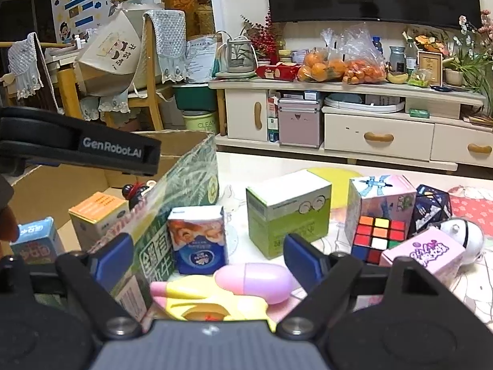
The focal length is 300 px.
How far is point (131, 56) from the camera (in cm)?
151.2
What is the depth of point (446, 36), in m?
1.06
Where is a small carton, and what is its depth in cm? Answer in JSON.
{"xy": [197, 230], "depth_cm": 27.7}
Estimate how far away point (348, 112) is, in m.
1.25
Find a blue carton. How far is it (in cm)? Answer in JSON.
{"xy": [39, 244], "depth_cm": 23.5}
